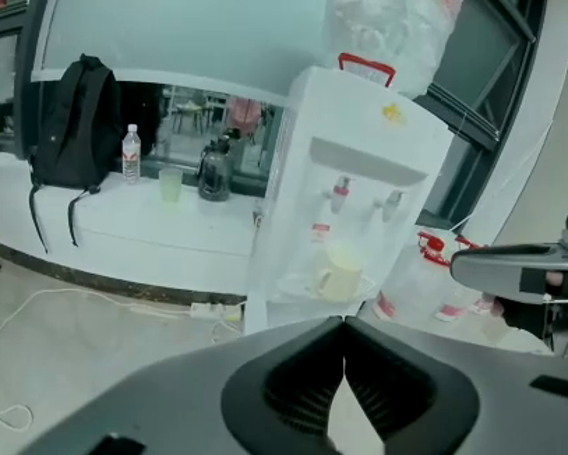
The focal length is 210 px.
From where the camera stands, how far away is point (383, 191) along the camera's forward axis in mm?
379

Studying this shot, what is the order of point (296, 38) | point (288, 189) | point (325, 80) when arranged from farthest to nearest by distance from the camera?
point (296, 38) → point (288, 189) → point (325, 80)

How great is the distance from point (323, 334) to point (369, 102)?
1.003 feet

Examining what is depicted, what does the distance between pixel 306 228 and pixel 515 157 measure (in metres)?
1.40

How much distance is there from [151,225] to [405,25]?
0.82 meters

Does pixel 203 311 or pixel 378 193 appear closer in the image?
pixel 378 193

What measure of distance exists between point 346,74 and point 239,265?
670 mm

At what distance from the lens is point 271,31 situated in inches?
25.79

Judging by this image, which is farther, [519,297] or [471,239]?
[471,239]

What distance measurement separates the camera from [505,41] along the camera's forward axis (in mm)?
551

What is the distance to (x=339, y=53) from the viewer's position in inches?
11.70

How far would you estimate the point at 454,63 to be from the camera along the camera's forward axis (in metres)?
0.72

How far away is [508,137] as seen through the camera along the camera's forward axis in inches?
29.85

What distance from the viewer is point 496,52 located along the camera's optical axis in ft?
2.03

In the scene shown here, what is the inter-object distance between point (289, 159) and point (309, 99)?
0.09 meters

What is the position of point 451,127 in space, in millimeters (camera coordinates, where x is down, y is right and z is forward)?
(-551, 889, 835)

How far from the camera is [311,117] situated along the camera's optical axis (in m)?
0.27

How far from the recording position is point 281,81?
0.77 metres

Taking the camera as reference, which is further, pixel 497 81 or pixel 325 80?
pixel 497 81

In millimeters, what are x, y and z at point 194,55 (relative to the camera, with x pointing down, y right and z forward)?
(-660, -394, 692)

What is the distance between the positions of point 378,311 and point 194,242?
0.72 meters

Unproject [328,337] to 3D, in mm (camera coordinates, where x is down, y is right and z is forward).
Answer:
(52, 19, 93)

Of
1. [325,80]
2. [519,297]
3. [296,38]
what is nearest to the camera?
[519,297]
